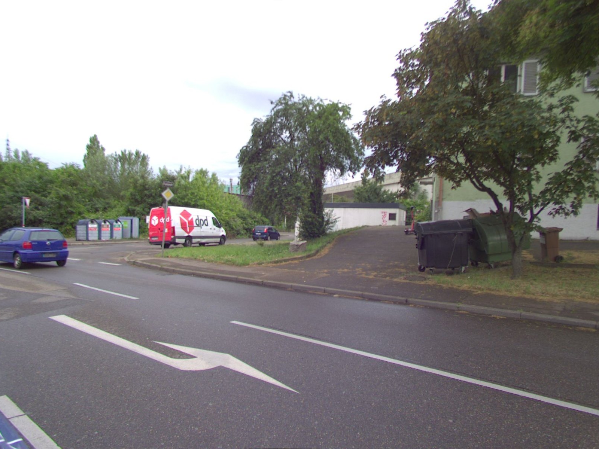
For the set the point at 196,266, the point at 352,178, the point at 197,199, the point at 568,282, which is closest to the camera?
the point at 568,282

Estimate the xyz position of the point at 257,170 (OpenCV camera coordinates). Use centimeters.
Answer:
(-205, -258, 1804)

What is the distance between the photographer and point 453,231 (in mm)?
10013

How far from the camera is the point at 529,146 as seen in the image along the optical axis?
856cm

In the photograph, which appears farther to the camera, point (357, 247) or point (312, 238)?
point (312, 238)

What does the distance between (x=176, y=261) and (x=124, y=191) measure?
1207 inches

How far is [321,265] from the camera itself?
12.4 metres

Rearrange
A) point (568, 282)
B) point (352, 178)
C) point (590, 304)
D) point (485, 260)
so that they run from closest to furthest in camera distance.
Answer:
point (590, 304)
point (568, 282)
point (485, 260)
point (352, 178)

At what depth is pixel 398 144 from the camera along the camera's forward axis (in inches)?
337

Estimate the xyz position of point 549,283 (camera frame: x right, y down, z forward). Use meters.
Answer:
(5.59, 1.29, 8.70)

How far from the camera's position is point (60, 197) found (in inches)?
1326

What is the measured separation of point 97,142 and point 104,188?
60.9ft

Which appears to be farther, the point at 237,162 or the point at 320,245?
the point at 237,162

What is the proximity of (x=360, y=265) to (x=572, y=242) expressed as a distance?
840 cm

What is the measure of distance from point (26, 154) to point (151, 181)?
64.4ft

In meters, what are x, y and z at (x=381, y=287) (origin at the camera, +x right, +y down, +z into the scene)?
(1.93, 1.46, 8.98)

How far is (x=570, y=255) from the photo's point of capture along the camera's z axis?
11.3 m

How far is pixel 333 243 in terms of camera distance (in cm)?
1644

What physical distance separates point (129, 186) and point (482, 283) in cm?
4101

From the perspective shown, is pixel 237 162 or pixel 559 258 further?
pixel 237 162

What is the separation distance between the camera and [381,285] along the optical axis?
9.17m

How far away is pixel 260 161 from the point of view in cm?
1829

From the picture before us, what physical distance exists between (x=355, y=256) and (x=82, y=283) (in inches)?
338
